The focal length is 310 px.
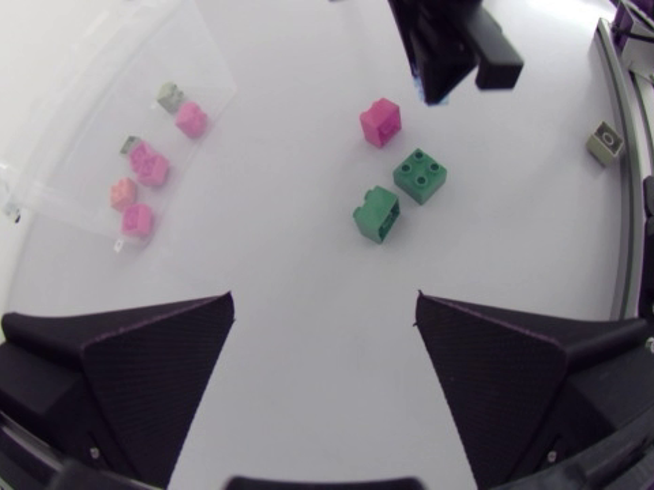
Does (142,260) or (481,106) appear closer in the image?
(481,106)

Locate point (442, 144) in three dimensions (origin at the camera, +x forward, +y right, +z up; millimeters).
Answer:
(250, 102, 87)

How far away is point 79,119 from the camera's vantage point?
0.166 metres

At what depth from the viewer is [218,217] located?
288mm

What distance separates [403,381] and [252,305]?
136 mm

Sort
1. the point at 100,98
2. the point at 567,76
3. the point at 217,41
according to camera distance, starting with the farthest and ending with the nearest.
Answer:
1. the point at 217,41
2. the point at 567,76
3. the point at 100,98

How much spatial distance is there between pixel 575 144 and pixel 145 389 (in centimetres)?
34.5

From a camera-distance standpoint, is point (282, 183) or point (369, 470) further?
point (282, 183)

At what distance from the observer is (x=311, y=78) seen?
12.37 inches

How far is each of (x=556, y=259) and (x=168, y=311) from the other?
0.256m

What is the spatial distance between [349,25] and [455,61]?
0.268 metres

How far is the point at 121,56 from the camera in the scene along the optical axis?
0.568ft

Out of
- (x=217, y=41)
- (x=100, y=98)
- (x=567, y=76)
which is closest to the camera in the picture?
(x=100, y=98)

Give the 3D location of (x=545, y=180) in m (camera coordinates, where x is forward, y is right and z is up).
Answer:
(0.215, 0.190, 0.052)

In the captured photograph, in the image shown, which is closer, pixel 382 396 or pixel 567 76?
pixel 382 396

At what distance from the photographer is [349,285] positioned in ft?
0.777

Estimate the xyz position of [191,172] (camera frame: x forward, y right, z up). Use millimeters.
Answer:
(319, -154, 81)

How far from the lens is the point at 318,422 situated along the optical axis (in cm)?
21.0

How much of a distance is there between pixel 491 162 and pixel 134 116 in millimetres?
321

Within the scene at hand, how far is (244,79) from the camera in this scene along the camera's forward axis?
345 millimetres

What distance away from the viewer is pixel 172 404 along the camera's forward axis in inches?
2.55

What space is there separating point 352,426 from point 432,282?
4.92 inches

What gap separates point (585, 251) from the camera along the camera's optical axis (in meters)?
0.189
